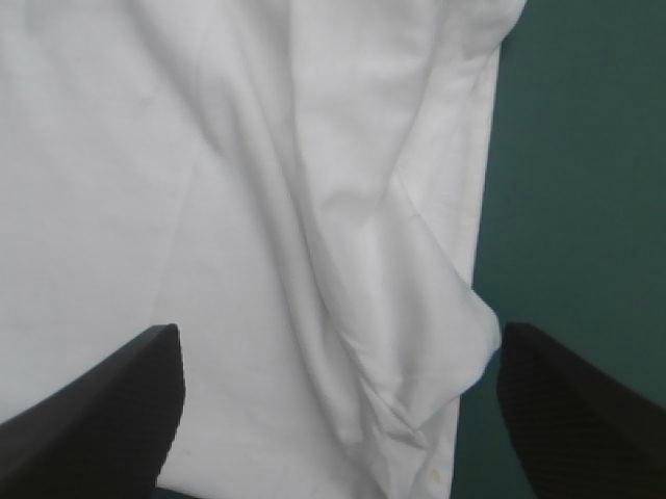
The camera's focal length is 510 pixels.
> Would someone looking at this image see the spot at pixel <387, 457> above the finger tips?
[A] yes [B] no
B
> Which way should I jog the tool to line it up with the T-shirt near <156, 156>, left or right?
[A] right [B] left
B
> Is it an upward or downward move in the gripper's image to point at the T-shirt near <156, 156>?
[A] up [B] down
A
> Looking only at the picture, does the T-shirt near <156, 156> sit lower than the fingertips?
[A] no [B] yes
A
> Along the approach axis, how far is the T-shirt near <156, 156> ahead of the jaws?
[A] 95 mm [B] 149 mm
B
